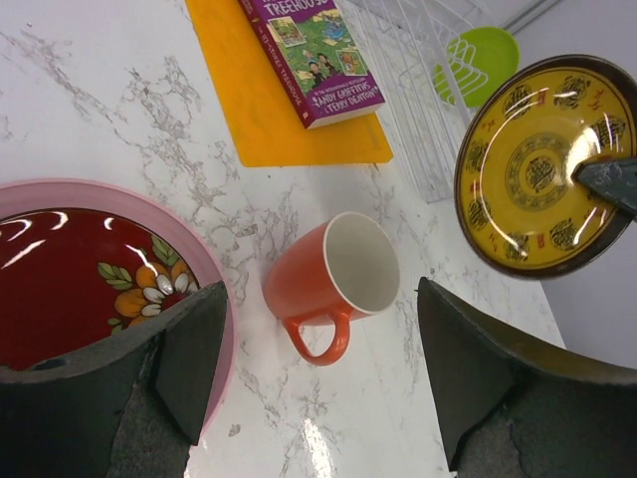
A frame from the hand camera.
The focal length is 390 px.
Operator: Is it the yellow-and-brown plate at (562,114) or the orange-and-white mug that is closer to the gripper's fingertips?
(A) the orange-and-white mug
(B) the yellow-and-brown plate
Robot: A
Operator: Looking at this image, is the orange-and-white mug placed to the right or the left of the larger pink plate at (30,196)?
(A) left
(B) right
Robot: B
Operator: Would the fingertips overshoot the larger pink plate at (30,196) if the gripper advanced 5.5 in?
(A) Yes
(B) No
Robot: A
